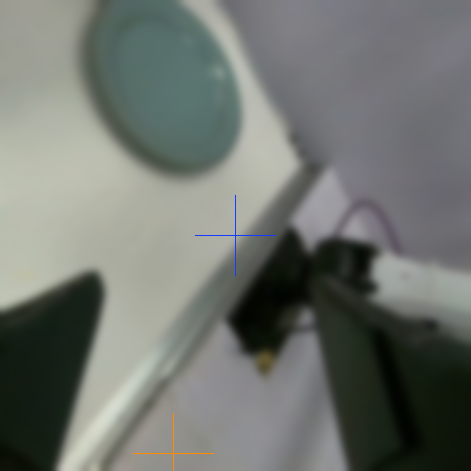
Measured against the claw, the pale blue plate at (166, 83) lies left.
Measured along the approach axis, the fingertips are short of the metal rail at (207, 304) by 153 mm.
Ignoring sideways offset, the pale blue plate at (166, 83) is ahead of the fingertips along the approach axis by 356 mm.
